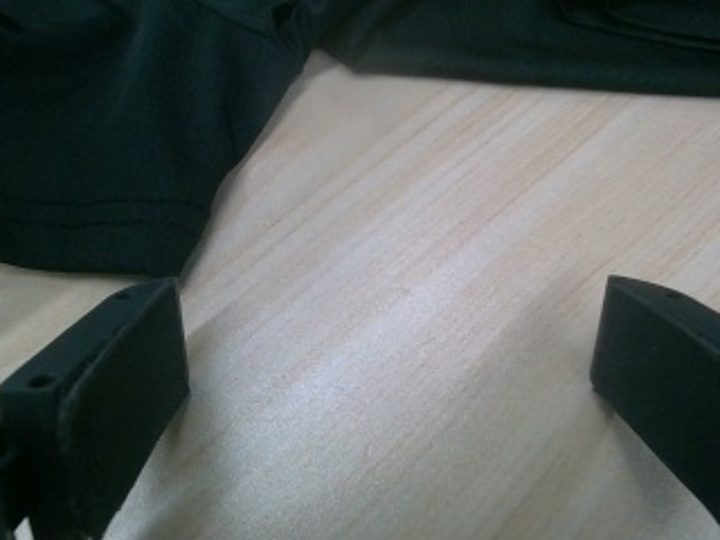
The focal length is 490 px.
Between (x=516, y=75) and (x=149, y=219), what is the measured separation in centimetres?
11.2

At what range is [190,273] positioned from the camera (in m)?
0.113

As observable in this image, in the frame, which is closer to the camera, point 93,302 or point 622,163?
point 93,302

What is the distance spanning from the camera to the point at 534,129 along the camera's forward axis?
0.461 feet

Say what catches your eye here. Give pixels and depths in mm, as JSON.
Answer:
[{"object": "T-shirt", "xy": [66, 169], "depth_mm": 120}]

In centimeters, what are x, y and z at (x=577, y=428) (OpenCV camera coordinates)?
(4.5, 3.3, 10.2)

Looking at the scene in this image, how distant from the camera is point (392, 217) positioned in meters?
0.125

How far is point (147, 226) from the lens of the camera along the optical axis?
11.5cm

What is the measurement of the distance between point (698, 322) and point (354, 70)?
0.111m

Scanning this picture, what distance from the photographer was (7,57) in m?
0.132

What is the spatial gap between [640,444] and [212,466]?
0.282 feet

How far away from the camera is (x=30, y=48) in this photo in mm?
134

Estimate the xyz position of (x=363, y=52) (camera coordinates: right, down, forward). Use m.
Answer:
(0.001, -0.065, 0.147)

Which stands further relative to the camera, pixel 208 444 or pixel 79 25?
pixel 79 25

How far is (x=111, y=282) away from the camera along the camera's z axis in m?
0.112

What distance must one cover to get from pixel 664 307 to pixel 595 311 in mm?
38

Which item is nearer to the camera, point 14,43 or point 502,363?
point 502,363

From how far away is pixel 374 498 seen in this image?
9.5 cm
